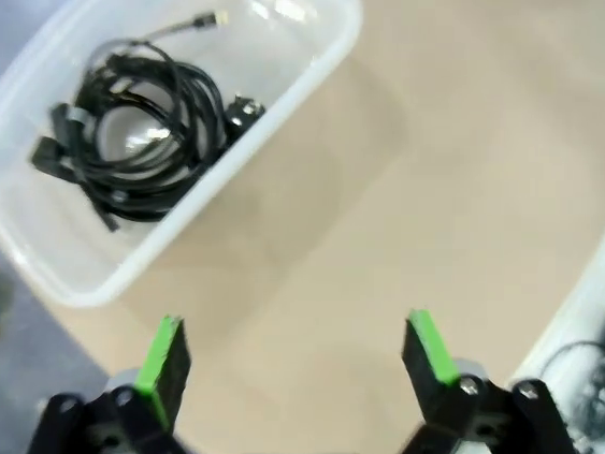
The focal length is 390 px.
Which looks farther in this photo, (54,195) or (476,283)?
(476,283)

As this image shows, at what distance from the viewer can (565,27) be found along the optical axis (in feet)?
1.33

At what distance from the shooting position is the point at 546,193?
39.3 cm

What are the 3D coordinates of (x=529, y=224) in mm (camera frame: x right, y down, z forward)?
(257, -2, 390)

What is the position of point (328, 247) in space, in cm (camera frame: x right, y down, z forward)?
(2.5, 2.0, 37.6)

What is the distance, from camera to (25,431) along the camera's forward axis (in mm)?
1160

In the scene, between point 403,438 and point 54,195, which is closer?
point 54,195

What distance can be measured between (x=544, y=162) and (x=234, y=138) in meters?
0.35

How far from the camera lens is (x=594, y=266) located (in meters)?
0.55

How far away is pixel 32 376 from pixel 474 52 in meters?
1.68

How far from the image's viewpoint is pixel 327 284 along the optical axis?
1.228 ft

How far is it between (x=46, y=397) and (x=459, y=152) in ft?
5.21

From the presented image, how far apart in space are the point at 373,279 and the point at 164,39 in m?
0.33

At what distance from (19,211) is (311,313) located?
0.29m

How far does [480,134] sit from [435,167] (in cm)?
7.1

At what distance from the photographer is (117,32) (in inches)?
12.65

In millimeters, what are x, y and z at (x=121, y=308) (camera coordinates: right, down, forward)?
(-183, 84, 361)

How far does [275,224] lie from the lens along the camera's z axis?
14.70 inches

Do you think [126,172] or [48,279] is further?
[126,172]

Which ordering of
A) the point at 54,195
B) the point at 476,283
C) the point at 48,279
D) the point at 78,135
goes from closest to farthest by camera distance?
1. the point at 48,279
2. the point at 78,135
3. the point at 54,195
4. the point at 476,283

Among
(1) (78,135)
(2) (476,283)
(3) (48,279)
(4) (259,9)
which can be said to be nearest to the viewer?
(3) (48,279)

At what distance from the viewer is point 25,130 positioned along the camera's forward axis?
30.1cm

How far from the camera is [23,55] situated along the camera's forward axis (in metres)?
0.25
